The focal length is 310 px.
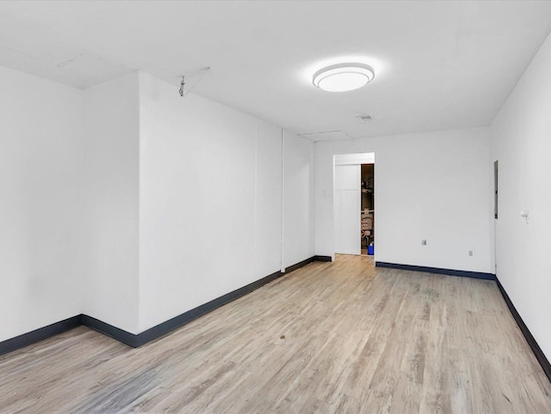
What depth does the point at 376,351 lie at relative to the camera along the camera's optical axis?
2.85 meters

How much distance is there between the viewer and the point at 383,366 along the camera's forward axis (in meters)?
2.60

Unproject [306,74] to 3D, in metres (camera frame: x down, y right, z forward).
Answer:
(-1.29, 0.30, 3.05)

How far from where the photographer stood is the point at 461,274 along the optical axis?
5.51 meters

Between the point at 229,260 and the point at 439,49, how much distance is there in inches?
126

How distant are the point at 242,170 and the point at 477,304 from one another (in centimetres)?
357

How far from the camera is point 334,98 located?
151 inches

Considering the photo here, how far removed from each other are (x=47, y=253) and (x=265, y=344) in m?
2.37

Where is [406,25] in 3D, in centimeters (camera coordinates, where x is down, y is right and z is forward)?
(-127, 92, 220)

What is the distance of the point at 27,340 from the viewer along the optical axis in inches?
117

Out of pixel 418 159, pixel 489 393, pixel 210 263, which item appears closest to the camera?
pixel 489 393

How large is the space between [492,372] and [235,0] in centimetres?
328

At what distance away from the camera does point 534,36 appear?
7.71ft

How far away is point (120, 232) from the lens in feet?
10.2

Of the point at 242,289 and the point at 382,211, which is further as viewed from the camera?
the point at 382,211

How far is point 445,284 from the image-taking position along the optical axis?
5.01m

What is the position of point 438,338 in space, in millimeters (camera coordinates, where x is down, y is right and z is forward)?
(1297, 1602, 3090)

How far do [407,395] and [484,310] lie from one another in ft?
7.57

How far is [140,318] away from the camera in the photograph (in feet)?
9.71

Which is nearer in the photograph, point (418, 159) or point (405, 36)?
point (405, 36)

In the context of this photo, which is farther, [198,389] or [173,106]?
[173,106]

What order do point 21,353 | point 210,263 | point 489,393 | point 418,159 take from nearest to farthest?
point 489,393, point 21,353, point 210,263, point 418,159

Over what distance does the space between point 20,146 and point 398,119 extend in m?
4.73
